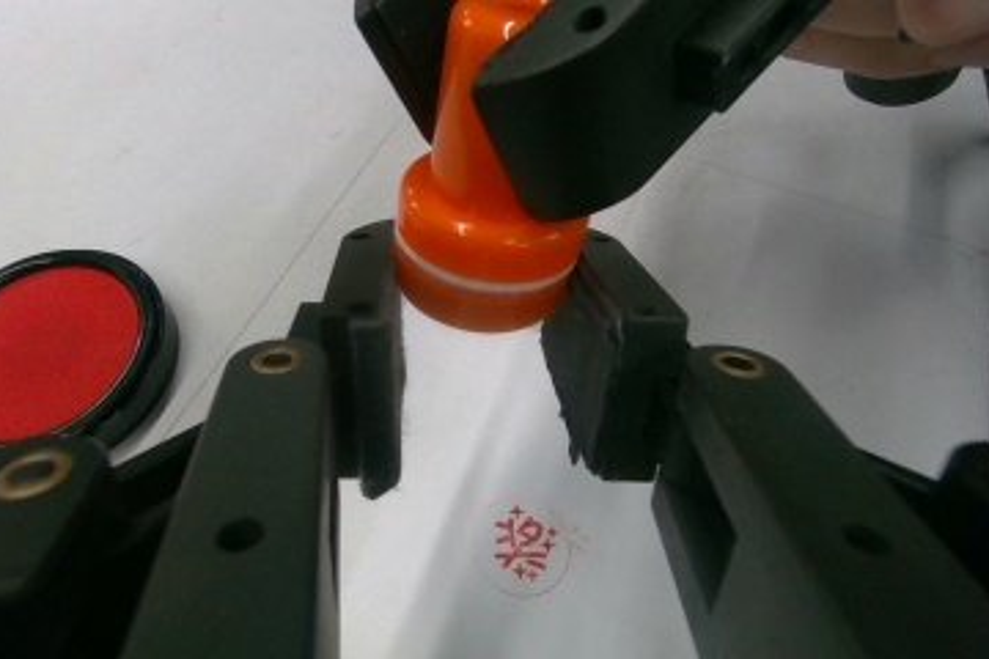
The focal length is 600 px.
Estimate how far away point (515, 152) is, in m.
0.067
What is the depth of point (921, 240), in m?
0.190
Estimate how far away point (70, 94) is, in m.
0.240
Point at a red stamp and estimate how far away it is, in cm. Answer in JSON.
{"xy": [520, 534], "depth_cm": 14.9}
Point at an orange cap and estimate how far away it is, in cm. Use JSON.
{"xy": [484, 259], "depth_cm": 8.2}
